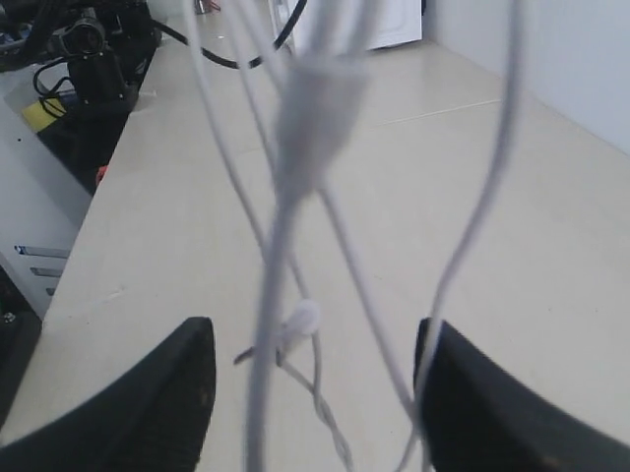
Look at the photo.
the point at <47, 142> vs the point at <511, 249> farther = point at <47, 142>
distance from camera to the point at <485, 283> (inches) = 18.4
the point at <590, 323> distance to camera (inches) = 16.2
the point at <597, 271> vs the point at <432, 330> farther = point at <597, 271>
the point at <100, 335> distance to camera (inches) = 19.3
the point at <100, 335> to the point at <47, 142> straight line (inches) = 45.6
d(the point at <511, 249>, the point at <432, 330>) (inches) = 17.1
